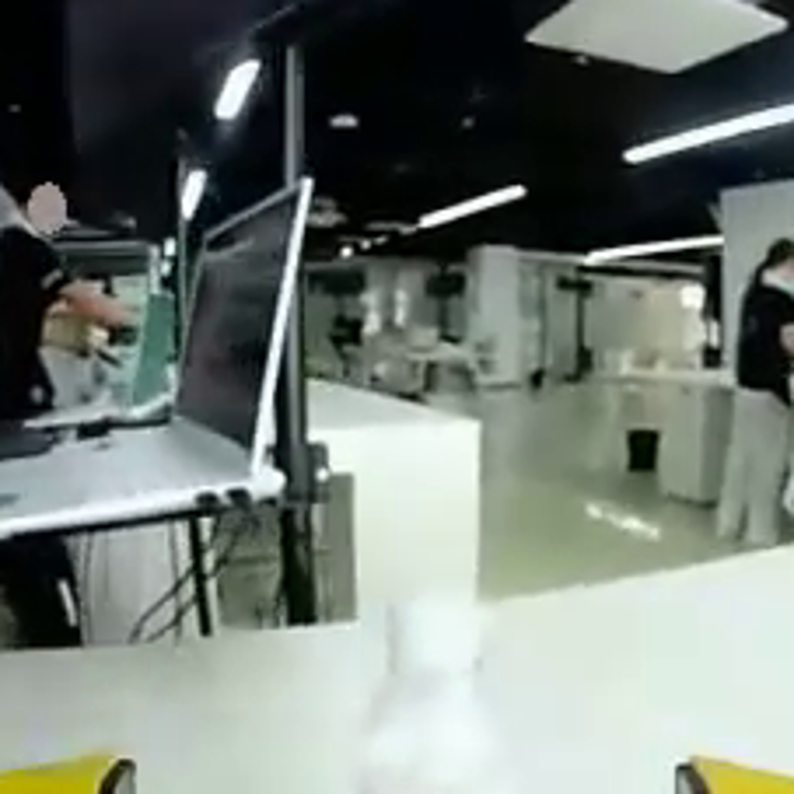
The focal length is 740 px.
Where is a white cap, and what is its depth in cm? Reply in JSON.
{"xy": [435, 627], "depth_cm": 24.1}
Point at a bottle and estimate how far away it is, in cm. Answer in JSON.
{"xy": [435, 785], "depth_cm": 23.6}
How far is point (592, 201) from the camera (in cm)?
507.9
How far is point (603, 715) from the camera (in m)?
0.496
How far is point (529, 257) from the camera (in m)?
5.093
